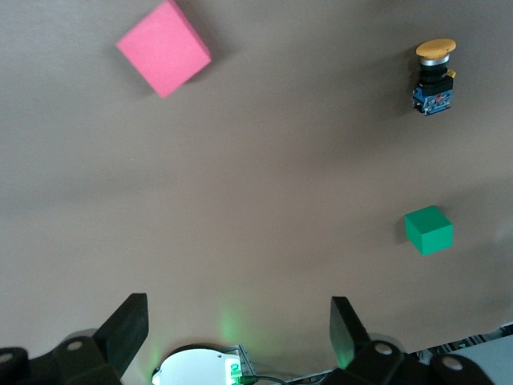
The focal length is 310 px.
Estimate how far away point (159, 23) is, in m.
0.267
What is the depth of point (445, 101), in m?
0.375
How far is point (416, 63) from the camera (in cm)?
37.4
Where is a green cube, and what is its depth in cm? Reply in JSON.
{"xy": [428, 228], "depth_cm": 47.0}
